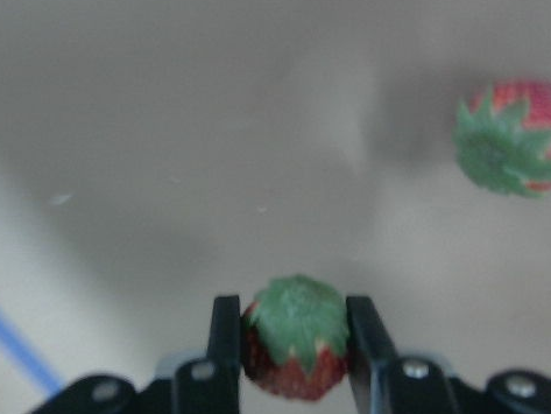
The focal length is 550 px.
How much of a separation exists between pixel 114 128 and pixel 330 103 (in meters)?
0.062

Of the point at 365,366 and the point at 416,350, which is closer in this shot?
the point at 365,366

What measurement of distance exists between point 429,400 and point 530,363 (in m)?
0.153

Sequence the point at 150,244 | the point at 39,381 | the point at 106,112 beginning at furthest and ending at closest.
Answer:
1. the point at 39,381
2. the point at 150,244
3. the point at 106,112

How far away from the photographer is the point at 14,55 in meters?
0.139

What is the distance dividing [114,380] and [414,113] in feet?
0.359

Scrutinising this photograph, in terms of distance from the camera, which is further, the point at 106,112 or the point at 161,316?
the point at 161,316

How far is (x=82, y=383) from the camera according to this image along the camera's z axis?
0.105m

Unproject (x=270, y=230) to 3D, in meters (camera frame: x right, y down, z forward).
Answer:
(-0.002, 0.008, 0.179)

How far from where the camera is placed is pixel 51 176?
16.0 centimetres

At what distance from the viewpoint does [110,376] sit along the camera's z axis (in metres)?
0.110

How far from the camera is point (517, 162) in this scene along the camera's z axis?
14.1 cm

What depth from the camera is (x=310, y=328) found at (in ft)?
0.429

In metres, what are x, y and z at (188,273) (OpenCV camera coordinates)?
(-0.030, 0.023, 0.186)

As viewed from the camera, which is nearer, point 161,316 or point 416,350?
point 161,316

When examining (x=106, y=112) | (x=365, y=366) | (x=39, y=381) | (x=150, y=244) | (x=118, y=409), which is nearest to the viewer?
(x=118, y=409)

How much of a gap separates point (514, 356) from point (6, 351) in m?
0.199

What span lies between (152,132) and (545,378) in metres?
0.114

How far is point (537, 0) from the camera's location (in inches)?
5.76

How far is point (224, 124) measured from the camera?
156 mm

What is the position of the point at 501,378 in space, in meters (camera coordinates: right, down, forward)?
(0.045, 0.034, 0.111)

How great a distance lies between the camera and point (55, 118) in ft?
0.491

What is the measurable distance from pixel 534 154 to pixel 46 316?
16.3 cm
